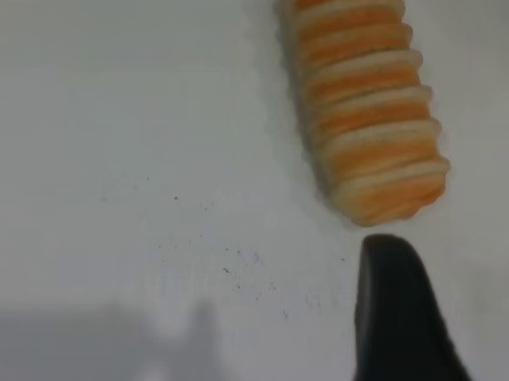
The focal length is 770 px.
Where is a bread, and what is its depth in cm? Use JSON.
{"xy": [373, 130], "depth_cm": 31.4}
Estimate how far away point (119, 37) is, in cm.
35.6
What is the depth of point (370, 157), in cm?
31.5
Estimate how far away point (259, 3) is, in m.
0.377
